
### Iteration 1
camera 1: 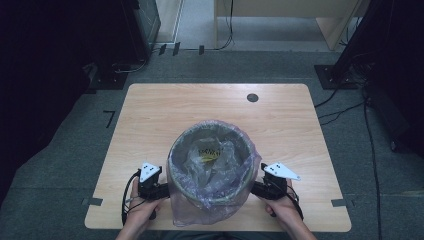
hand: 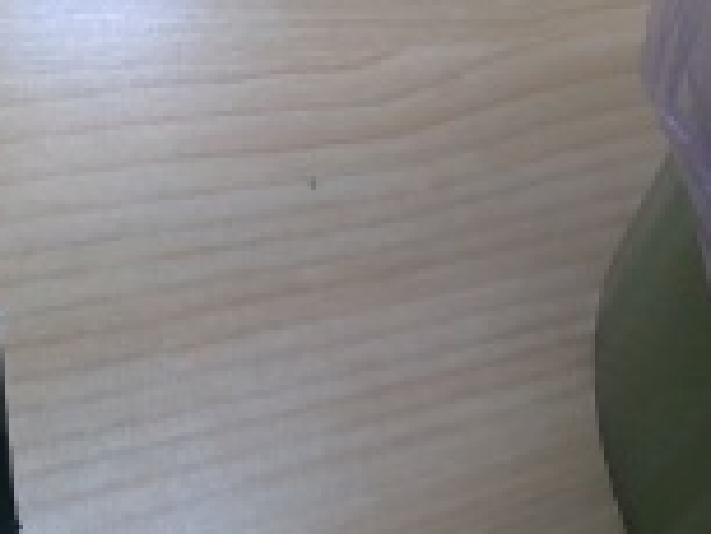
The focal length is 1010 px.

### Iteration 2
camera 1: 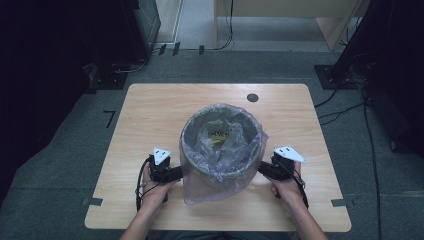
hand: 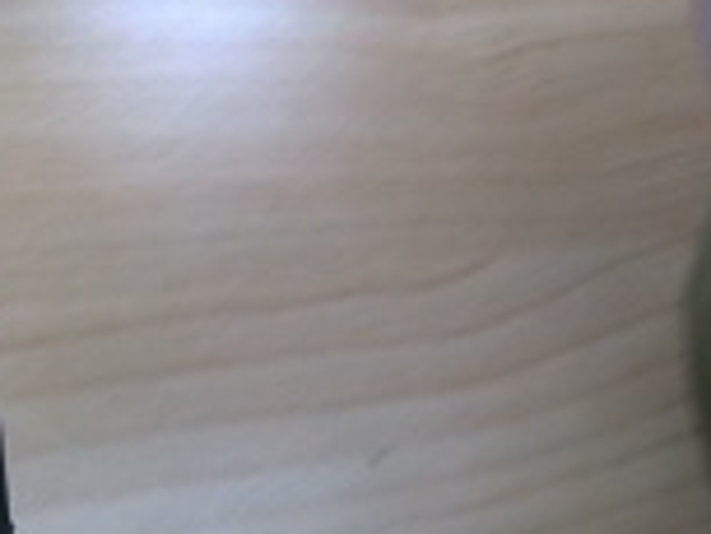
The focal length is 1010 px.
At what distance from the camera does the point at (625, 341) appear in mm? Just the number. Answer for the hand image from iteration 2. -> 164
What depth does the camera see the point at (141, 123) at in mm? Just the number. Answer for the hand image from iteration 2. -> 174

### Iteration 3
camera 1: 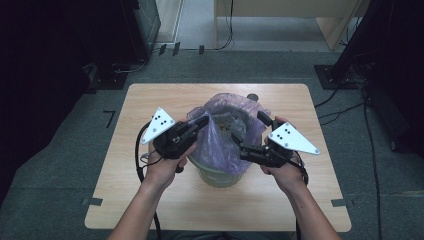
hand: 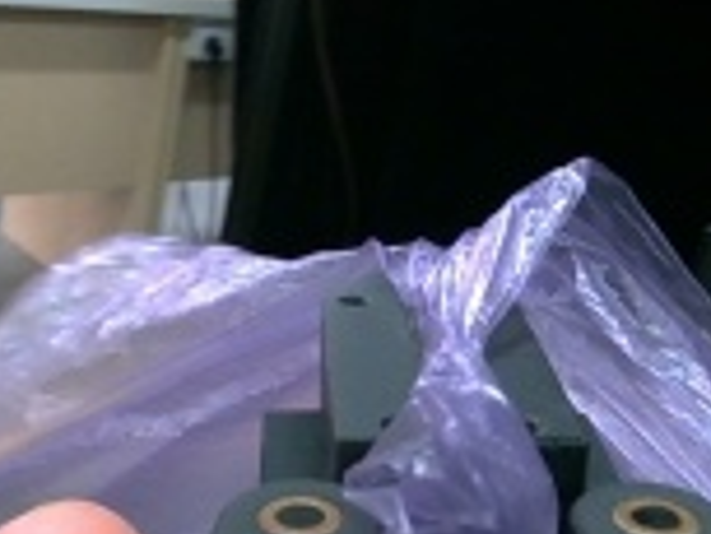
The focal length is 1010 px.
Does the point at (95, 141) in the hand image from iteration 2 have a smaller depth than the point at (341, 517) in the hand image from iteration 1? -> no
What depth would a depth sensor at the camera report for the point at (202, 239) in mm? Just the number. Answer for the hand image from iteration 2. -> 161
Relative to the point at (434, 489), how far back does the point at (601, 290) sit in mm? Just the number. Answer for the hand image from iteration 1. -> 29
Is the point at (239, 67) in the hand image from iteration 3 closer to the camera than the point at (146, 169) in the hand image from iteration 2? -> no
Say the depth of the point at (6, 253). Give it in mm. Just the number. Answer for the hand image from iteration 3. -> 2384
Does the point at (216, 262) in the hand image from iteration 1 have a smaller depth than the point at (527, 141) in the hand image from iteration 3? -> yes
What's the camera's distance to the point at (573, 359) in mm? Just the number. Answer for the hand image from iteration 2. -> 160
